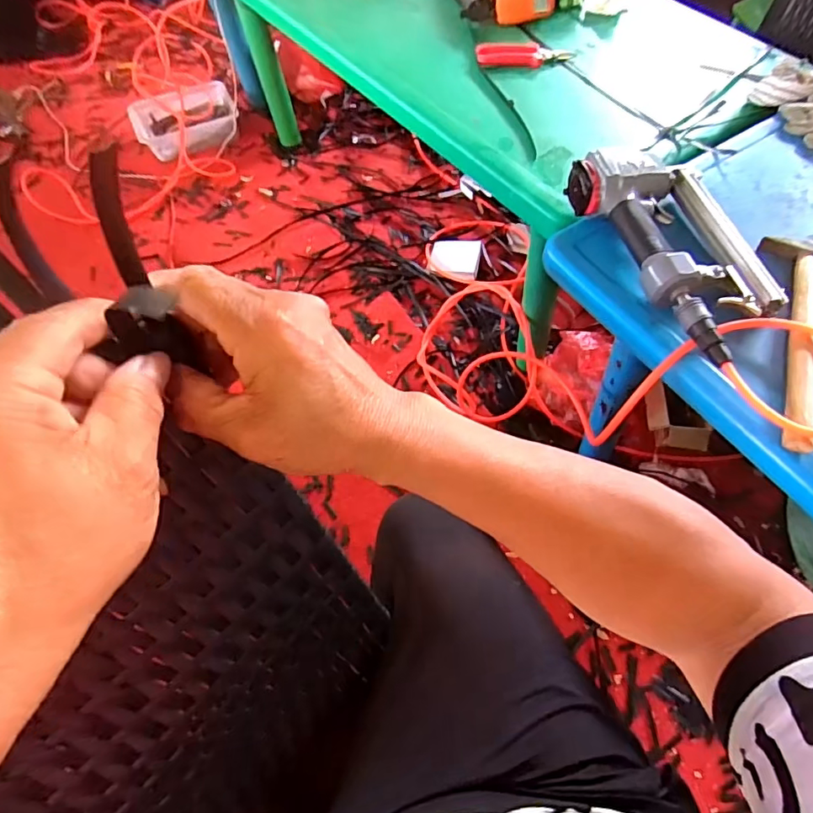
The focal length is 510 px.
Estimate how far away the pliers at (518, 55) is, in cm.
82.9
